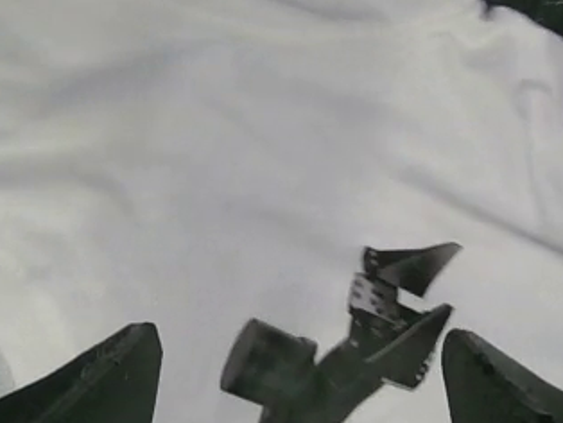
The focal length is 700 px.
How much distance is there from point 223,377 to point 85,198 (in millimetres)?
101

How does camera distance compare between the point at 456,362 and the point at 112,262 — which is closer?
the point at 456,362

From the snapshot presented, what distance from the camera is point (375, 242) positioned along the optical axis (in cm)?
34.2

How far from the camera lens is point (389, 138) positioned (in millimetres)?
341

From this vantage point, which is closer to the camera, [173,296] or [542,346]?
[173,296]

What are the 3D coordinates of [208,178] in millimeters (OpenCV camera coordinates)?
(-32, -14, 312)

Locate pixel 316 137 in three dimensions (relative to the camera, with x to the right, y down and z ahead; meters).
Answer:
(0.016, -0.034, 0.328)

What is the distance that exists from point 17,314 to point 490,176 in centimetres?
23.8

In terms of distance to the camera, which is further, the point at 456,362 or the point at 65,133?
the point at 65,133

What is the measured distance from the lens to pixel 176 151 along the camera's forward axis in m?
0.306

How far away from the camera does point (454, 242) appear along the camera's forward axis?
14.11 inches

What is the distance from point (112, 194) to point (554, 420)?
235 mm

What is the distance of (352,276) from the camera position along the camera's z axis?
0.338 meters

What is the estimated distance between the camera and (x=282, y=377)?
327mm

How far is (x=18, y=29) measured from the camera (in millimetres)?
280

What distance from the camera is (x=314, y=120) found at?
32.7cm

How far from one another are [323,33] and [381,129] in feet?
0.174

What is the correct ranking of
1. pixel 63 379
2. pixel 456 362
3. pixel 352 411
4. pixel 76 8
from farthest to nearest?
pixel 352 411 → pixel 76 8 → pixel 456 362 → pixel 63 379

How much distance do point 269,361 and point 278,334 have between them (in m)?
0.013

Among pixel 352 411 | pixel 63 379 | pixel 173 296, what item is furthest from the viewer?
pixel 352 411

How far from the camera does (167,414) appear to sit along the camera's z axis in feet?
1.020

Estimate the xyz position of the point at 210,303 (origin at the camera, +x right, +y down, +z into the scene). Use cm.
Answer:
(-3.2, 4.2, 31.5)

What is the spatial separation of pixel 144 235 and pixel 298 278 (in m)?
0.075
